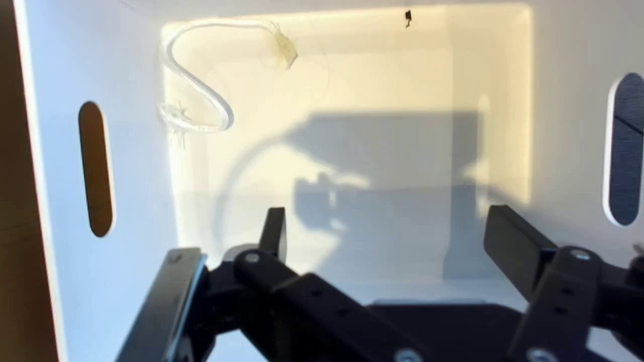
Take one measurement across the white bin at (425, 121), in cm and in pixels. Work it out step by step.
True size ~ 39.0 cm
Edges: (36, 181), (604, 181)
Size in the image = 604 - 36 = 568 px
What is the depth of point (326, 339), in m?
0.086
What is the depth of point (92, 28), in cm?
25.7
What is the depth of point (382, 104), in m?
0.360
